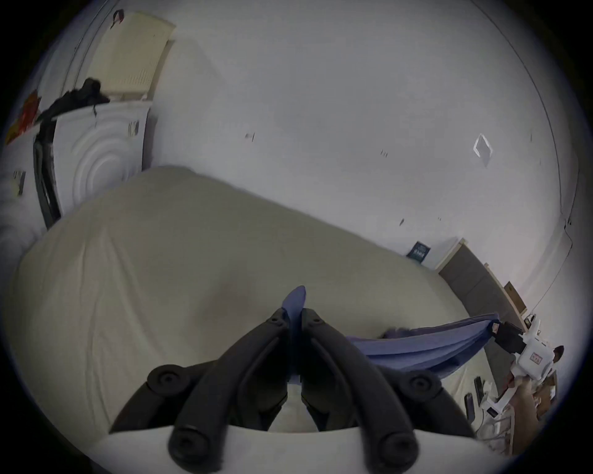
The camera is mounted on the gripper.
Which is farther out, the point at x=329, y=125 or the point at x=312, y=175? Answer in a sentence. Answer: Of the point at x=329, y=125 and the point at x=312, y=175, the more remote from the camera is the point at x=312, y=175.
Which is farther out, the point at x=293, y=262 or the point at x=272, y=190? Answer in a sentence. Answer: Of the point at x=293, y=262 and the point at x=272, y=190, the more remote from the camera is the point at x=272, y=190.
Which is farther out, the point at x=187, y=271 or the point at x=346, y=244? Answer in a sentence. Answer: Of the point at x=187, y=271 and the point at x=346, y=244, the more remote from the camera is the point at x=346, y=244.
